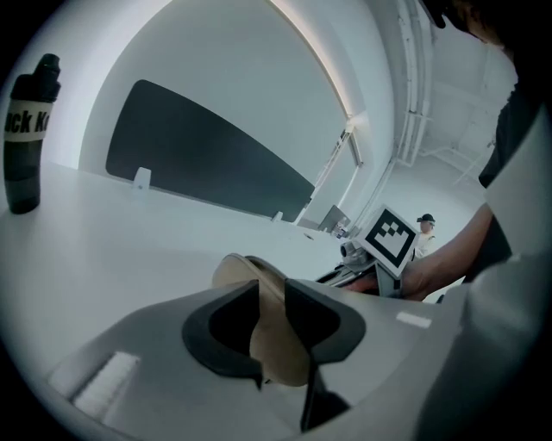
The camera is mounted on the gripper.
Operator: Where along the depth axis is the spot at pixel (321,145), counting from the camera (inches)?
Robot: 33.3in
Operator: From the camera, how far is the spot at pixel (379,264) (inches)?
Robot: 4.3in
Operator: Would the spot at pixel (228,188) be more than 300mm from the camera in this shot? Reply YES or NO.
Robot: YES
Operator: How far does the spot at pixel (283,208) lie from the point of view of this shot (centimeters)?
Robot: 62.2cm
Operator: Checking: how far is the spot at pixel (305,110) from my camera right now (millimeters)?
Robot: 610mm
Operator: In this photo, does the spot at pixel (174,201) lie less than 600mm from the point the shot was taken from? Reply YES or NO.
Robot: YES
